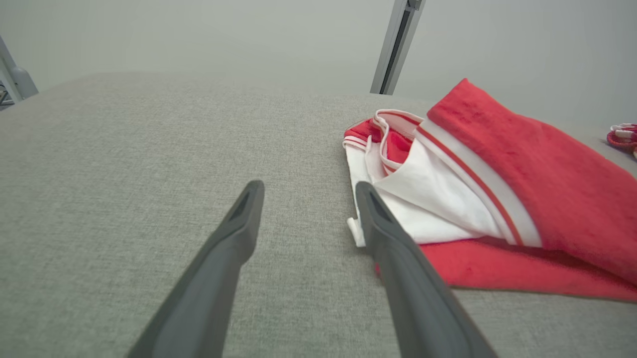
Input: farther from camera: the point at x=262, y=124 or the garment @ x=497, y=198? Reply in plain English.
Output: Measured from the camera, the farther of the point at x=262, y=124 and the garment @ x=497, y=198 is the point at x=262, y=124.
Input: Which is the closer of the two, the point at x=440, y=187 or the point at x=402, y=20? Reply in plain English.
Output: Comparing the point at x=440, y=187 and the point at x=402, y=20, the smaller distance from the camera belongs to the point at x=440, y=187.
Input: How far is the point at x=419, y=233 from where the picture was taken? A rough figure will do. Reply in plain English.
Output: The depth at the point at x=419, y=233 is 0.15 metres.
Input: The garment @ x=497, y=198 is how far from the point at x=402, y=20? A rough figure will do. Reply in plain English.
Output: The real-world distance between the point at x=402, y=20 and the garment @ x=497, y=198 is approximately 0.62 metres.
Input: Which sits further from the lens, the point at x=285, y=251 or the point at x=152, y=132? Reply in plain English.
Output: Between the point at x=152, y=132 and the point at x=285, y=251, the one lying at greater depth is the point at x=152, y=132.
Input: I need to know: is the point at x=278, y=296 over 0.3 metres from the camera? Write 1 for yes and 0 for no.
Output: 0
